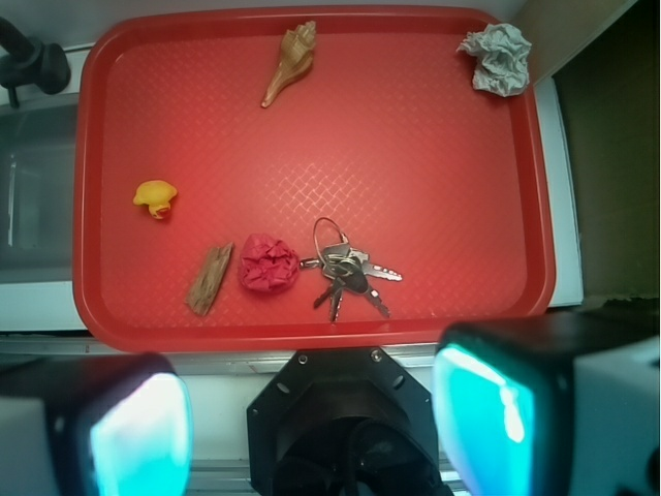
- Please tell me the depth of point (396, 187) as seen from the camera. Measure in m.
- Looking through the camera, point (396, 187) is about 0.301 m away.
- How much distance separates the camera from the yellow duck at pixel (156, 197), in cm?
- The range from the camera to the yellow duck at pixel (156, 197) is 27.9 cm.
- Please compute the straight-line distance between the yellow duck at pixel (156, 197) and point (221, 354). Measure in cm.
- A string stretched from the yellow duck at pixel (156, 197) to point (221, 354) would measure 14.2 cm.
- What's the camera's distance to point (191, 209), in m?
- The camera is separated from point (191, 209) by 0.295 m.
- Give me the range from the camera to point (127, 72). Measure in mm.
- Point (127, 72) sits 304 mm from the camera.
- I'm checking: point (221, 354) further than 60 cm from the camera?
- No
